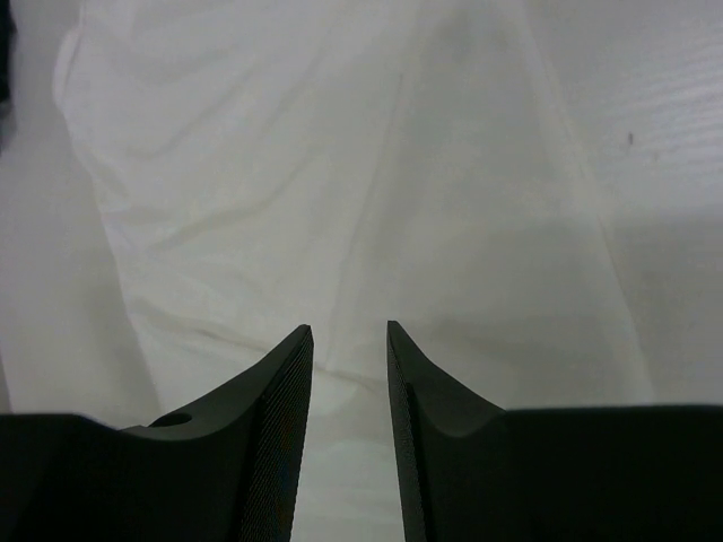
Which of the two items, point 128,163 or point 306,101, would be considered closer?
point 306,101

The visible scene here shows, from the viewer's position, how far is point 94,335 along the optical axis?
1.296 feet

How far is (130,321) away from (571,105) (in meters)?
0.337

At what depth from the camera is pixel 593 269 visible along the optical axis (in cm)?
14.8

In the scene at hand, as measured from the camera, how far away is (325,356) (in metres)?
0.227

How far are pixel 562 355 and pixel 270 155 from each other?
0.166 metres

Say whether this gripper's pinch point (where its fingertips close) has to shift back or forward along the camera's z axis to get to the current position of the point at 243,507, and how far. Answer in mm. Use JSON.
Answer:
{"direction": "back", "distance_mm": 84}

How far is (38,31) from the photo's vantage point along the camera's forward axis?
37.1 centimetres

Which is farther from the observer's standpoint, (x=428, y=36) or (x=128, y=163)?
(x=128, y=163)

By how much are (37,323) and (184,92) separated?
0.368 metres

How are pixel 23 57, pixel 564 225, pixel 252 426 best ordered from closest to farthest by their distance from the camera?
pixel 252 426 → pixel 564 225 → pixel 23 57

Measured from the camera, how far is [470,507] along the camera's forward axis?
0.041m

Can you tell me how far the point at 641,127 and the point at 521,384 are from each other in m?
0.097

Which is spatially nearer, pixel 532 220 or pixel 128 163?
pixel 532 220

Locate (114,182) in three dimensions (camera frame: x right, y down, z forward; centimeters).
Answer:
(-18.7, -7.0, 33.2)

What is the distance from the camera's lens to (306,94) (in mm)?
210

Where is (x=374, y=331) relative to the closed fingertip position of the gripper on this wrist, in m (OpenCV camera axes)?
(0.010, 0.007, 0.057)

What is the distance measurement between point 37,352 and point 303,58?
0.484 meters

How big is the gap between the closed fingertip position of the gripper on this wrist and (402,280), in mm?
52

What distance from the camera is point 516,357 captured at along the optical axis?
0.168 metres

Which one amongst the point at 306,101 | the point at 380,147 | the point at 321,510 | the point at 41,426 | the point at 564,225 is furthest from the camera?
the point at 321,510

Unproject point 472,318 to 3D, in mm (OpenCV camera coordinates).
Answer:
(43, 17, 176)

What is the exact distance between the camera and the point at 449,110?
0.170 meters

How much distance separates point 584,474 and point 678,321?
133mm

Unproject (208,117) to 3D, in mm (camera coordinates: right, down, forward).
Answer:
(-90, -91, 255)

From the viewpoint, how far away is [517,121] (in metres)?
0.156

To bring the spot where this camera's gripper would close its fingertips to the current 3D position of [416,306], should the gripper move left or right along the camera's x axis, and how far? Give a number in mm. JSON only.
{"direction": "right", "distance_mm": 28}
